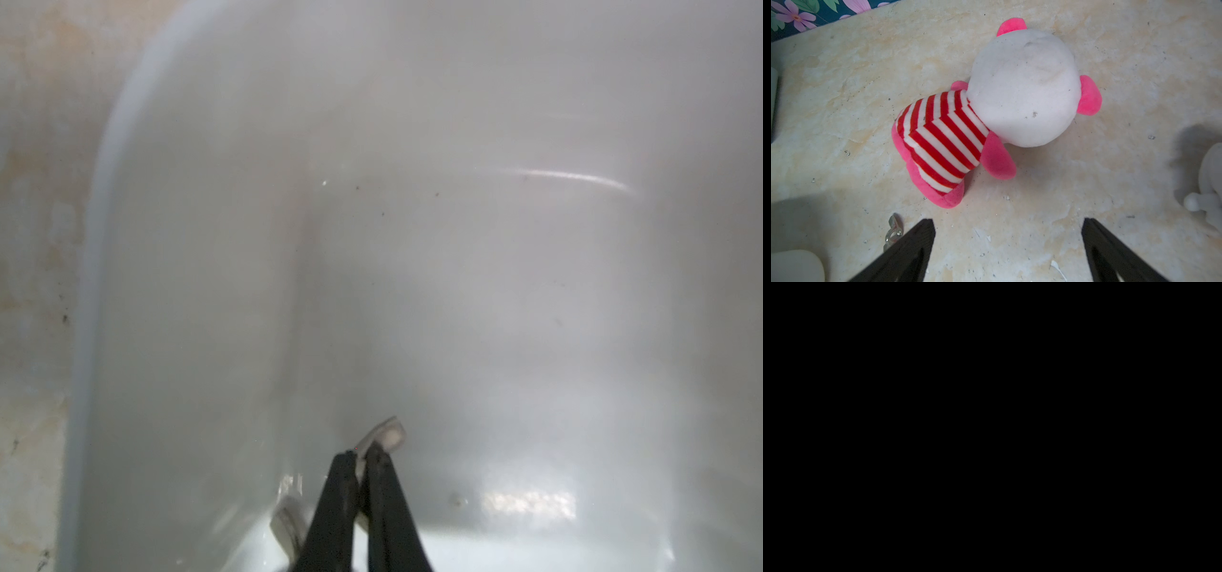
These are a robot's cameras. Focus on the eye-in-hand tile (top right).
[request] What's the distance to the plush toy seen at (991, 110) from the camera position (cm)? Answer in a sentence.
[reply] In this image, the depth of the plush toy seen at (991, 110) is roughly 13cm.
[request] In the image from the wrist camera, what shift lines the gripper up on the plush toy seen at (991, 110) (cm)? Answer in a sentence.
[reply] You point straight at the plush toy seen at (991, 110) after moving 1cm left and 5cm up.
